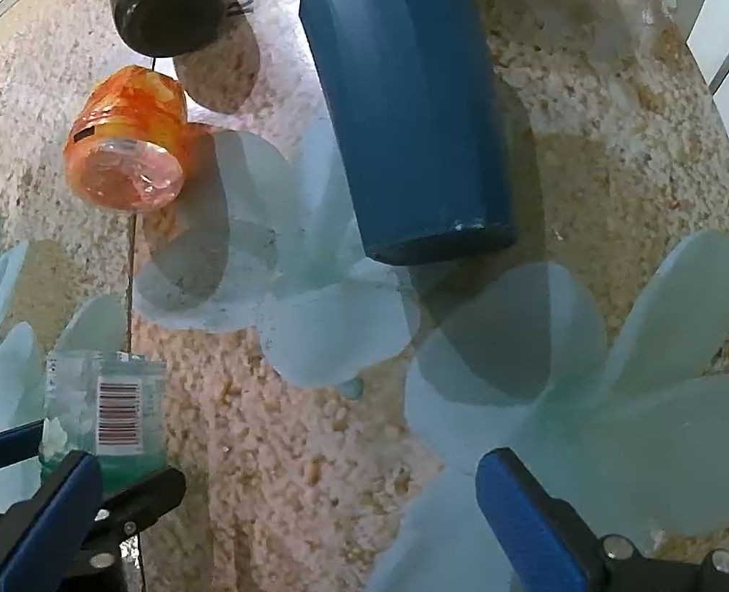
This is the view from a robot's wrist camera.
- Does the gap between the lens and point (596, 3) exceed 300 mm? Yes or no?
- no
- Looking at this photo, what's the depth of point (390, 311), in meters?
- 0.184 m
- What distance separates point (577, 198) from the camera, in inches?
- 6.8 in
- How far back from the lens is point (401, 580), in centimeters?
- 16.3 cm
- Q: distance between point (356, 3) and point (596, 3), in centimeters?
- 15.2 cm
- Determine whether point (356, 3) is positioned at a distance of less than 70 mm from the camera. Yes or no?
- no
